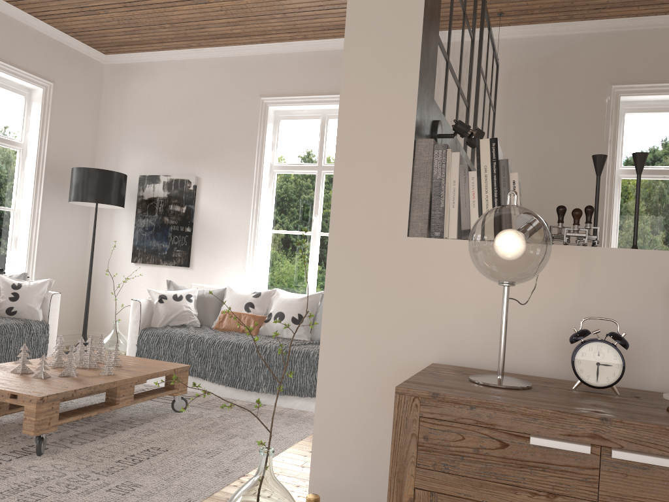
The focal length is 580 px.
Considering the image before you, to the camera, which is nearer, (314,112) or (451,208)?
(451,208)

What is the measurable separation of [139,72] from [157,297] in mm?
2751

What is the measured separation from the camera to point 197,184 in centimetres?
577

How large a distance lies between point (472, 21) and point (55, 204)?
446 cm

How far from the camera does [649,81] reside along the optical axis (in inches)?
174

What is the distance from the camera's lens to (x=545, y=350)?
1.45 meters

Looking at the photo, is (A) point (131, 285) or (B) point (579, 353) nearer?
(B) point (579, 353)

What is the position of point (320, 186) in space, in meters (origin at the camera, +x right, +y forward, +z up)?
(-0.13, 5.50, 0.61)

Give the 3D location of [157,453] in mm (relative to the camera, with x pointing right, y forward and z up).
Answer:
(-882, 2883, -1006)

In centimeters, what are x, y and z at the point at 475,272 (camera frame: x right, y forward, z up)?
(37, 152, -6)

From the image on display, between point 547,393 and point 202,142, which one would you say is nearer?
point 547,393

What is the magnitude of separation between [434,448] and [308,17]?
4.45 meters

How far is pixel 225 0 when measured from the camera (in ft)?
15.3

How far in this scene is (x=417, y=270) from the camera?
5.14 feet

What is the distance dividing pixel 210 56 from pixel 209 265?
210 centimetres

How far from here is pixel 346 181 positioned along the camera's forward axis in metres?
1.66

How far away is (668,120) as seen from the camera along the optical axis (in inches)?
179

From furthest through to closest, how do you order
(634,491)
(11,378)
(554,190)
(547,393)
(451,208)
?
(554,190) → (11,378) → (451,208) → (547,393) → (634,491)

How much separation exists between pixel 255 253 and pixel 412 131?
160 inches

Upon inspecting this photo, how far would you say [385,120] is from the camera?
1.63 metres

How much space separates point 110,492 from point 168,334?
6.93ft

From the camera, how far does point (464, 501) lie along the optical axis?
109 centimetres

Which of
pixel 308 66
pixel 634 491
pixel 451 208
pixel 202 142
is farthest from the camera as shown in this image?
pixel 202 142
